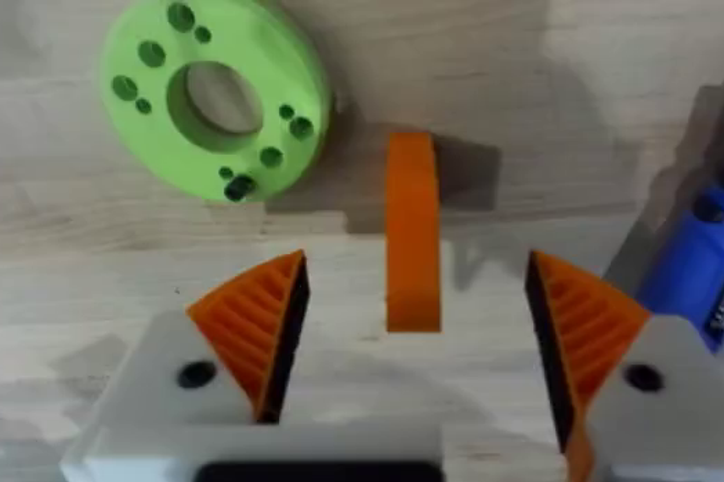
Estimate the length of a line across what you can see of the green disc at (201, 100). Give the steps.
Actual size ~ 8.9 cm
Endpoints: (104, 100), (329, 100)
Apparent size = 329 - 104 = 225 px
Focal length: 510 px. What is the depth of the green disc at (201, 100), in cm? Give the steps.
Distance = focal length * actual size / apparent size = 510 * 8.9 / 225 = 20.2 cm
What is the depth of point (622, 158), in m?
0.236
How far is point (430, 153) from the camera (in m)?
0.209
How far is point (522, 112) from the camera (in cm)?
22.4
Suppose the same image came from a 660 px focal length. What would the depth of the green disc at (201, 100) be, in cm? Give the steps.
Distance = focal length * actual size / apparent size = 660 * 8.9 / 225 = 26.1 cm
